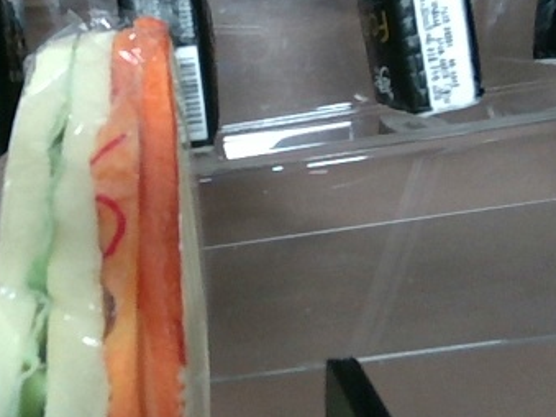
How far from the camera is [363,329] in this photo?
393mm

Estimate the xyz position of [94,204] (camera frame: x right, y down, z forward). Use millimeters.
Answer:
(-47, -1, 157)

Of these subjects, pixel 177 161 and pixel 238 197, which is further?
pixel 238 197

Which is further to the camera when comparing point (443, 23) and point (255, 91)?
point (255, 91)

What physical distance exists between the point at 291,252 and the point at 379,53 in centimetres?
16.7

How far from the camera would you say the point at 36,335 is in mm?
138

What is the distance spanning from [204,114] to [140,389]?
4.22 inches

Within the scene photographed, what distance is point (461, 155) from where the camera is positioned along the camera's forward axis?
0.377 meters

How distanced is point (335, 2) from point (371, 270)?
0.509ft

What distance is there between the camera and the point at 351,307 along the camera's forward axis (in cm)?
39.0

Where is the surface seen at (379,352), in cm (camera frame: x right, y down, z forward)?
(5.8, 8.4, 39.6)

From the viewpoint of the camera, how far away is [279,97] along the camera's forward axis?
0.356 metres

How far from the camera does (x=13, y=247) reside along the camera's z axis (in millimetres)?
152

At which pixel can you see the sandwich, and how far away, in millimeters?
(91, 312), 142 millimeters

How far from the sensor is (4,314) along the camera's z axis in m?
0.141

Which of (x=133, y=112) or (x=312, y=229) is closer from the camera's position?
(x=133, y=112)

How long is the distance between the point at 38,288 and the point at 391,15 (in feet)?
0.480

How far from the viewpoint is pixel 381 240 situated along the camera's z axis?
1.256 ft
